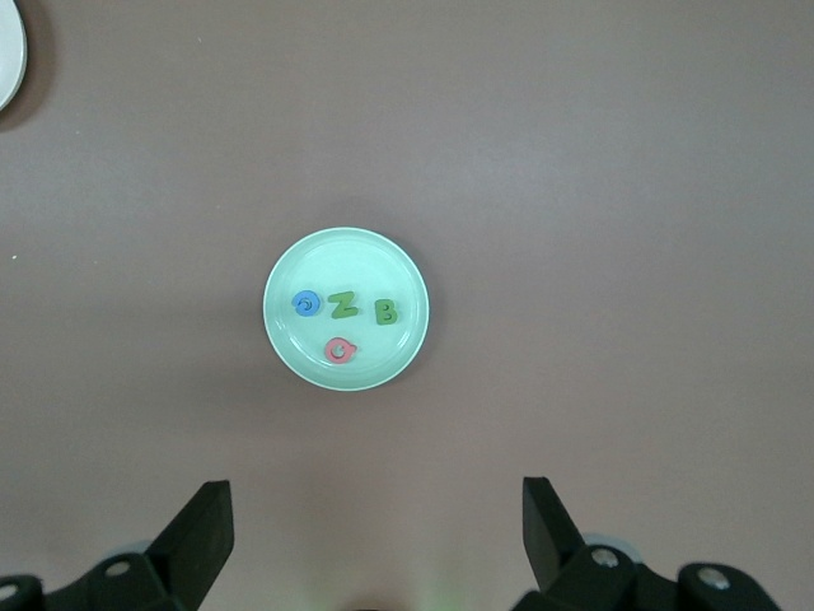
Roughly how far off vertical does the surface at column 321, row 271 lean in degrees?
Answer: 88°.
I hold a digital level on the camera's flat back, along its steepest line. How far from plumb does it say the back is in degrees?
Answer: 81°.
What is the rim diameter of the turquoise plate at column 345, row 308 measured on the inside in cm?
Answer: 18.7 cm.
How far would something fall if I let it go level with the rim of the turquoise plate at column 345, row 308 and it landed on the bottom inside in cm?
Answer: 2.2 cm.
